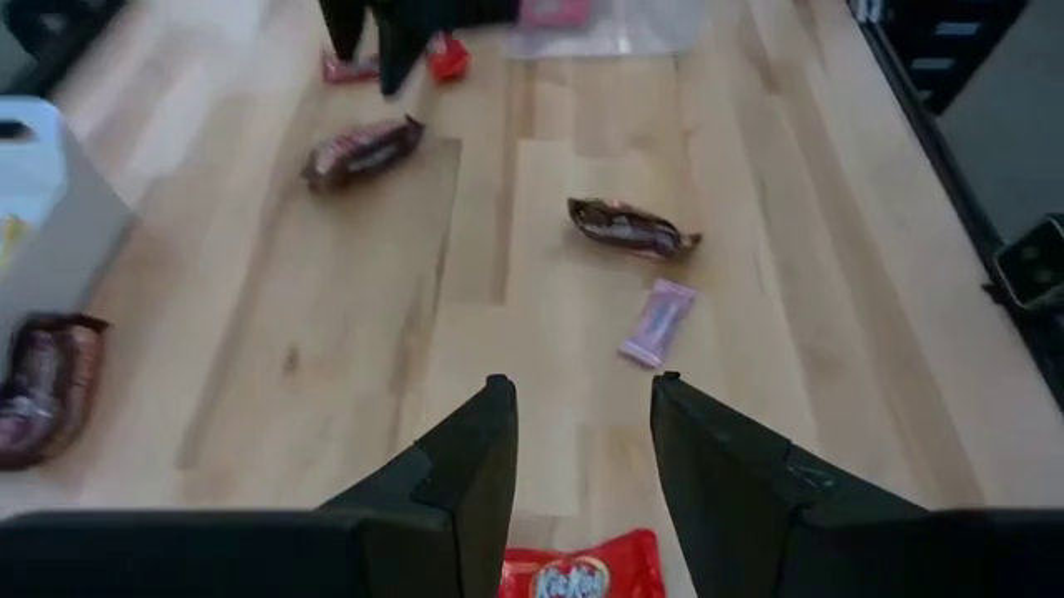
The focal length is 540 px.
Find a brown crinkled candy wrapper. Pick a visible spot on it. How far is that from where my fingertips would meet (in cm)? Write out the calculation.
Where the fingertips would meet: at (586, 398), depth: about 11.0 cm
Brown crinkled candy wrapper: at (615, 223), depth: about 35.0 cm
Ahead = object depth - fingertip depth = 35.0 - 11.0 = 24.0 cm
Right of the fingertips: about 4.1 cm
Down from the fingertips: about -7.2 cm
Straight-line distance = sqrt(ahead^2 + right^2 + down^2) = sqrt(24.0^2 + 4.1^2 + (-7.2)^2) = 25.4 cm
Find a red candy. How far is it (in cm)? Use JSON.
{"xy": [610, 570], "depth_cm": 24.5}
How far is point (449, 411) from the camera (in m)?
0.30
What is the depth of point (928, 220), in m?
0.38
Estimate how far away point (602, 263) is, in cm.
35.9
